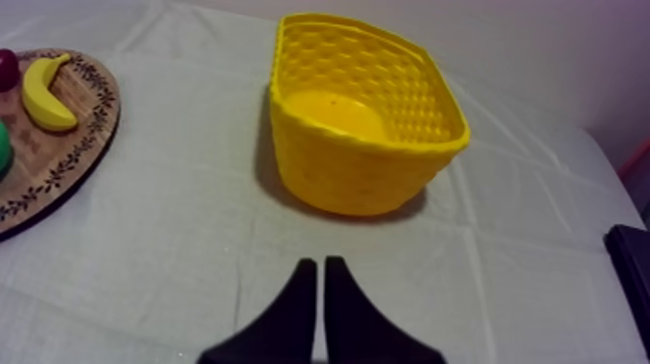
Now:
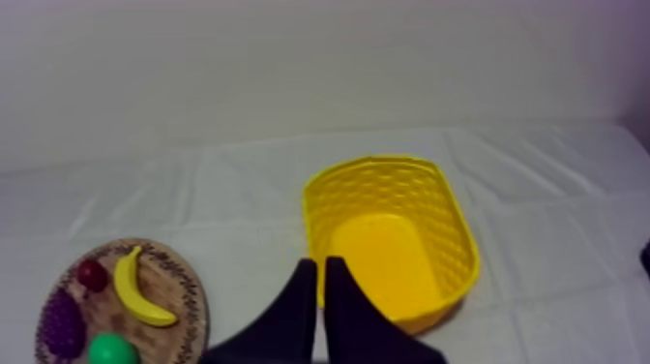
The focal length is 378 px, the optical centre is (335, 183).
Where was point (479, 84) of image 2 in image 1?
[470, 34]
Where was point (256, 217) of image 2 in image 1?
[208, 63]
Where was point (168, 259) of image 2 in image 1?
[94, 72]
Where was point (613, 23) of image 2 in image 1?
[609, 31]
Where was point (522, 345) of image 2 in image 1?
[488, 274]
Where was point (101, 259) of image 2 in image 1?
[21, 62]
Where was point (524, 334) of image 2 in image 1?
[490, 263]
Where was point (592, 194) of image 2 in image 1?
[560, 169]
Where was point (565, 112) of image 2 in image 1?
[541, 99]
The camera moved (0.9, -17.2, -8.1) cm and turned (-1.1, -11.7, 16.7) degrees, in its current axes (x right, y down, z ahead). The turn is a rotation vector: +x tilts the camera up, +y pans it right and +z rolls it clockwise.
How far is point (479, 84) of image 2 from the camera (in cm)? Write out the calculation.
Match in image 1: (470, 34)
Lens distortion: too large to triangulate
Estimated depth ≈ 61.5 cm
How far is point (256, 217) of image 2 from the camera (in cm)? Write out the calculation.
Match in image 1: (208, 63)
Lens distortion: too large to triangulate
Estimated depth ≈ 54.9 cm
